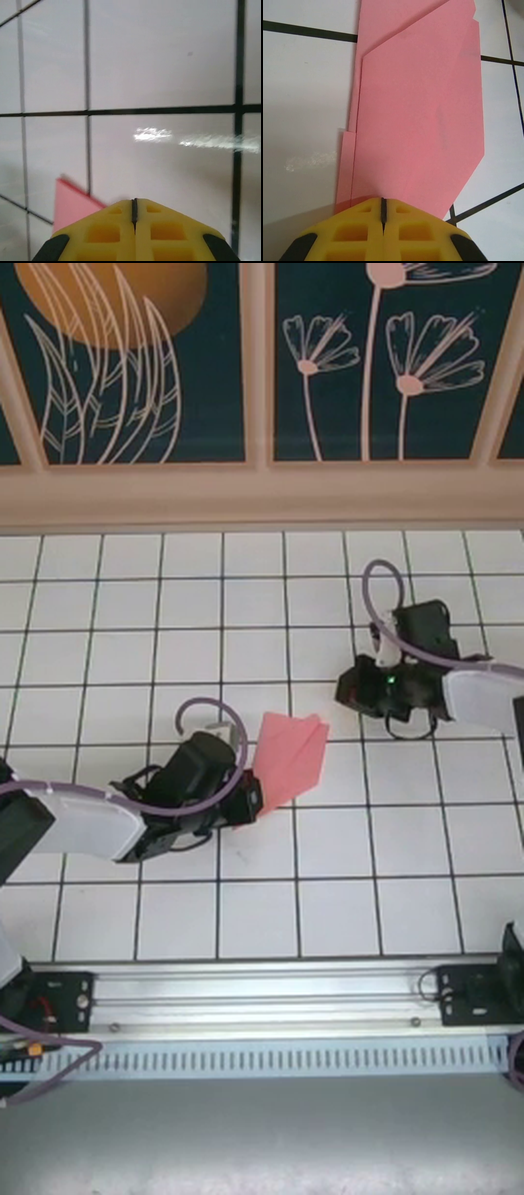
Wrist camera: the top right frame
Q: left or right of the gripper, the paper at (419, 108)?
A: Right, I think.
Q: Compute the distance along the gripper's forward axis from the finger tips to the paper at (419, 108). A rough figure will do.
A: 4 cm more.
